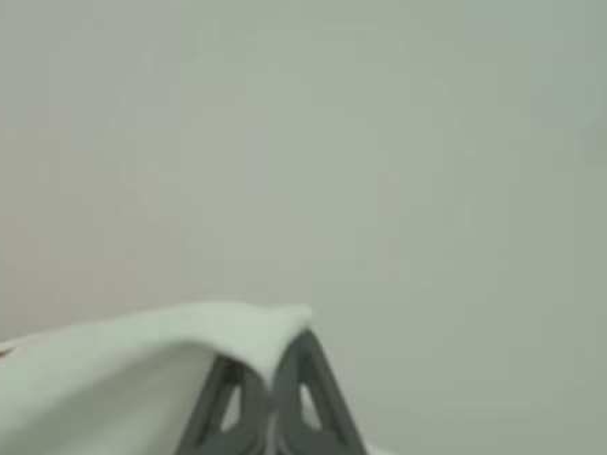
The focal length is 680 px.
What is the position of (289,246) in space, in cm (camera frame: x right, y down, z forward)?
(-0.5, 0.7, 23.7)

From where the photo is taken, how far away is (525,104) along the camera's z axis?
22.5cm

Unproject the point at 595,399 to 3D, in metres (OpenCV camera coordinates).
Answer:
(0.102, 0.060, 0.233)

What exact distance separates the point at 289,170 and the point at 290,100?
0.023m

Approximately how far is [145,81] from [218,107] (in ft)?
0.087

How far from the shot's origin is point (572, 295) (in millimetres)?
229

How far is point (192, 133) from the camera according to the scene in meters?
0.233

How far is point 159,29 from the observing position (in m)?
0.232

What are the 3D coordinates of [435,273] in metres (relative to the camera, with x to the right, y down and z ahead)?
(0.045, 0.016, 0.233)

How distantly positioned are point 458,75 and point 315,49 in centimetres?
4.7

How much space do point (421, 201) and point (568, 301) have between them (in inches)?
2.36

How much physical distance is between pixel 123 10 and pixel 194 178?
61mm

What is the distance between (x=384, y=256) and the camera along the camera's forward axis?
23.4 centimetres

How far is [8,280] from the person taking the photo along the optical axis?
9.30 inches

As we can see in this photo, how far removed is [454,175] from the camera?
229mm

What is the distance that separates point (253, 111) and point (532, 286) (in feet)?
0.367

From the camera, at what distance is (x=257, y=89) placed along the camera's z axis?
0.232m

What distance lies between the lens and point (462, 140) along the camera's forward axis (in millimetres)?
228
